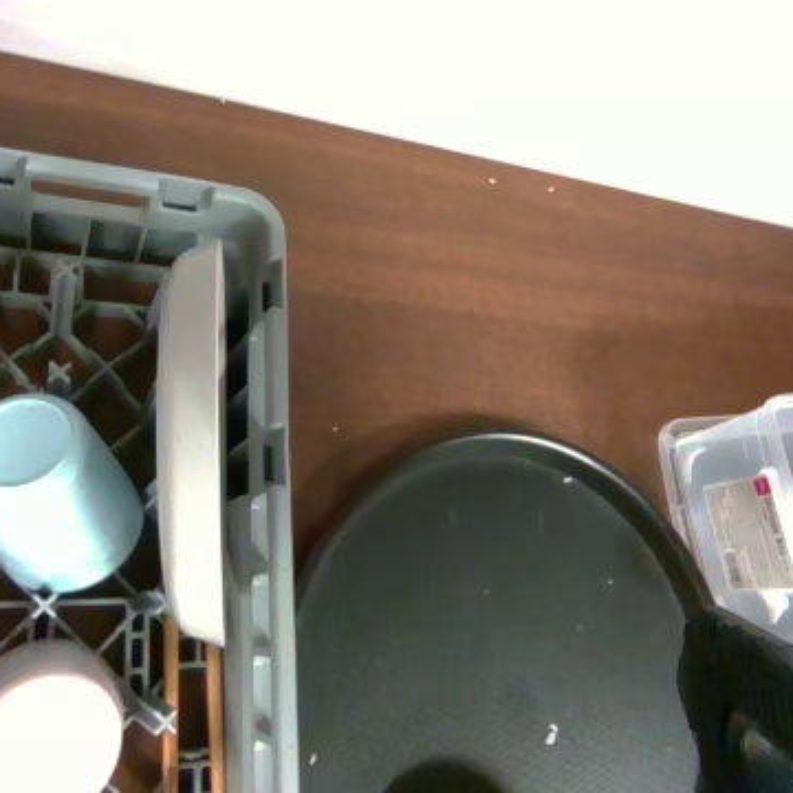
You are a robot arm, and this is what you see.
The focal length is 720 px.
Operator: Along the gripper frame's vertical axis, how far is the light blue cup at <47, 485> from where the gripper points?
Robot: 0.094 m down
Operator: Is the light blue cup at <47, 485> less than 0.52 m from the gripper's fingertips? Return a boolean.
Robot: True
